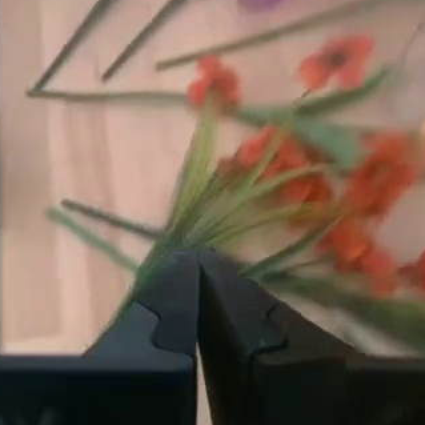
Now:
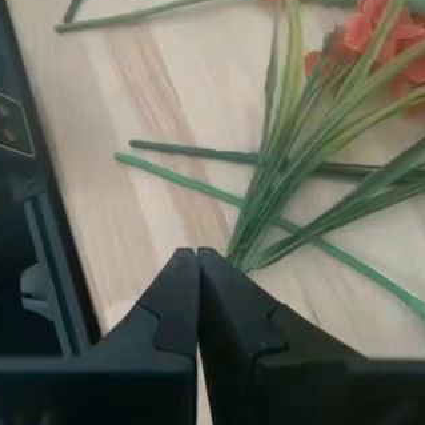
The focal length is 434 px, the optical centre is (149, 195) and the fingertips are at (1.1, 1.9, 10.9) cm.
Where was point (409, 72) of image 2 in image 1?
[284, 191]
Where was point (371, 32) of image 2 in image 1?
[262, 153]
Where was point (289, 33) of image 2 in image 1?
[204, 139]
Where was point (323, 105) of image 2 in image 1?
[219, 202]
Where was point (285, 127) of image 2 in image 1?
[187, 212]
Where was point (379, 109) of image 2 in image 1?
[259, 215]
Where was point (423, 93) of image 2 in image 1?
[296, 209]
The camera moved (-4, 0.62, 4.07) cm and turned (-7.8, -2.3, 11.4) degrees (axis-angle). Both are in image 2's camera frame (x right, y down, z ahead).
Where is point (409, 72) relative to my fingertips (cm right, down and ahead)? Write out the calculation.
In image 1: (284, 191)
Lens distortion: small
Without the rotation = (284, 191) rotated by (7.8, 2.3, -11.4) degrees = (296, 102)
Shift in x = 296 - 409 = -113 px
Pixels from centre = 296 - 149 = 147 px
Depth = (focal length * move right - pixels from centre * move ahead) / shift = (434 * (-4) - 147 * 4.07) / (-113) = (-1736 - 598.29) / (-113) = -2334.29 / (-113) = 20.7 cm
Right of the camera: about 12.6 cm
Down from the camera: about -5.9 cm
From the fingertips = (right, down, depth) - fingertips = (12.6, -5.9, 20.7) - (1.1, 1.9, 10.9) = (11.5, -7.8, 9.8) cm
If I closed now, would that point be between the fingertips? no
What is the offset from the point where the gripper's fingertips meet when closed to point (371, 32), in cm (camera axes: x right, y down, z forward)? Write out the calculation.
In image 1: (262, 153)
Lens distortion: small
Without the rotation = (262, 153) rotated by (7.8, 2.3, -11.4) degrees = (267, 67)
Shift in x = 267 - 371 = -104 px
Pixels from centre = 267 - 149 = 118 px
Depth = (focal length * move right - pixels from centre * move ahead) / shift = (434 * (-4) - 118 * 4.07) / (-104) = (-1736 - 480.26) / (-104) = -2216.26 / (-104) = 21.3 cm
Right of the camera = (x - centre x) * depth / focal length = (371 - 149) * 21.3 / 434 = 10.9 cm
Down from the camera = (y - centre y) * depth / focal length = (32 - 195) * 21.3 / 434 = -8.0 cm
From the fingertips = (right, down, depth) - fingertips = (10.9, -8.0, 21.3) - (1.1, 1.9, 10.9) = (9.8, -9.9, 10.4) cm
If I closed now, would that point be between the fingertips? no
